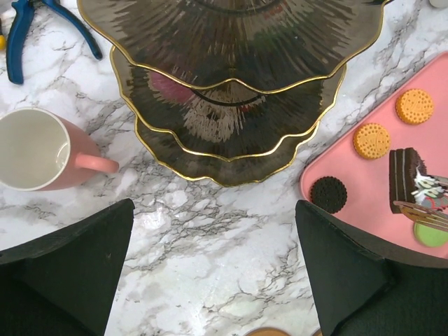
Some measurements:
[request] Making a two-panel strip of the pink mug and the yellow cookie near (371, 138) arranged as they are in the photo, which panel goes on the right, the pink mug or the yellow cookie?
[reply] the yellow cookie
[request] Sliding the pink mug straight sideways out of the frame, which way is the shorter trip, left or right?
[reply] left
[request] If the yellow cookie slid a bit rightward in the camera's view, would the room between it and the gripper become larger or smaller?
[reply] larger
